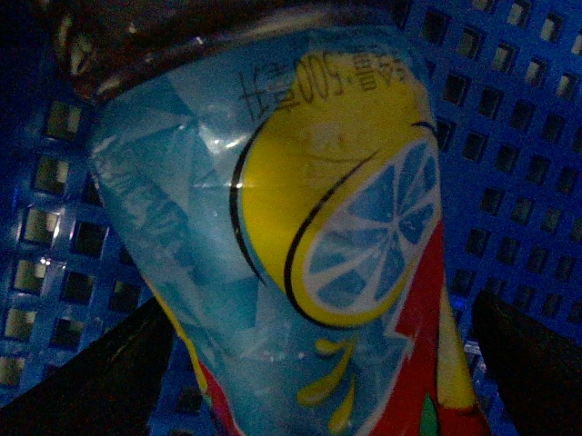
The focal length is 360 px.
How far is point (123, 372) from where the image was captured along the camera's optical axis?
0.074 m

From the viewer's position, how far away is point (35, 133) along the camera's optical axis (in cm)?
9.5

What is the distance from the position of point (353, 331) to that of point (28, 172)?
0.094 meters

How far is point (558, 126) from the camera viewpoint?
0.130m

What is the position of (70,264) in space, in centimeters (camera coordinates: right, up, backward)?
(-6.3, -1.2, -10.2)

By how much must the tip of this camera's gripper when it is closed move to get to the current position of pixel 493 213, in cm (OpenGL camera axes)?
(6.5, 2.6, -2.9)

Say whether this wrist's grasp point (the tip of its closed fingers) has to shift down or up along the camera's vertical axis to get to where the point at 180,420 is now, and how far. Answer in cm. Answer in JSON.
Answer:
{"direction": "down", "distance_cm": 4.1}

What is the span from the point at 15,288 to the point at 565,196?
0.186 metres

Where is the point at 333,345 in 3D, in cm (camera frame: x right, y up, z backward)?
(0.7, -1.9, -5.7)

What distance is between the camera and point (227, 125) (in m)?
0.050

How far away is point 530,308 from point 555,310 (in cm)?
1.2

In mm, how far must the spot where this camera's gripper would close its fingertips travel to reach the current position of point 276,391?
43

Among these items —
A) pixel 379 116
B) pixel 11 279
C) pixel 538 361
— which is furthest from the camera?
pixel 11 279

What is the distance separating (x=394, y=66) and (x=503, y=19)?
0.310 feet

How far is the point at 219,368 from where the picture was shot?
0.062 meters

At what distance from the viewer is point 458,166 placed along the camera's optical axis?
124 mm

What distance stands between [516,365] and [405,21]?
0.334ft

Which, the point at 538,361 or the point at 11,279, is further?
the point at 11,279

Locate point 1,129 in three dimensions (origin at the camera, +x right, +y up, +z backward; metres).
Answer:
(-0.075, 0.024, -0.092)

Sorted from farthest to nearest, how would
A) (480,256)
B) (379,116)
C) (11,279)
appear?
(480,256) > (11,279) > (379,116)

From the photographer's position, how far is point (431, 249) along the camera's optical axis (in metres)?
0.064

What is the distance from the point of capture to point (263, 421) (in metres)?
0.060

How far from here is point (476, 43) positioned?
4.67 inches

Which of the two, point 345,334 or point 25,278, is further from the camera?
point 25,278

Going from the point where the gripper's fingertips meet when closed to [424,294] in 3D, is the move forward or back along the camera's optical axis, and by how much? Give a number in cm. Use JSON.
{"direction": "back", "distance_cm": 3.8}

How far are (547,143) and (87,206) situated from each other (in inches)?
6.10

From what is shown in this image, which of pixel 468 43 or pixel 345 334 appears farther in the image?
pixel 468 43
